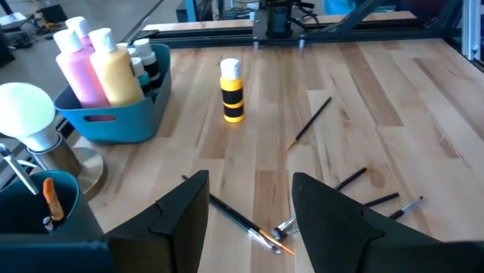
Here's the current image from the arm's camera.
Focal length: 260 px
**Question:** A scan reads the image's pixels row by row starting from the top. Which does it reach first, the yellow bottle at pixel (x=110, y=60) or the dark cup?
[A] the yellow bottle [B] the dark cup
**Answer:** A

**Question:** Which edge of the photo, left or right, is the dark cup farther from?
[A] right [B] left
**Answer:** A

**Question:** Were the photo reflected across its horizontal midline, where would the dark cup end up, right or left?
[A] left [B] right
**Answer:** A

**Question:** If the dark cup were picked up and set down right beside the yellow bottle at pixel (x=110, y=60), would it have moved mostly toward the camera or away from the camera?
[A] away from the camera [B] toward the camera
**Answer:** A

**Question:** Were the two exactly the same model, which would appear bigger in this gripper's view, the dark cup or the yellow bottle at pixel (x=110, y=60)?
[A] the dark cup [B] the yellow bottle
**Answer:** A

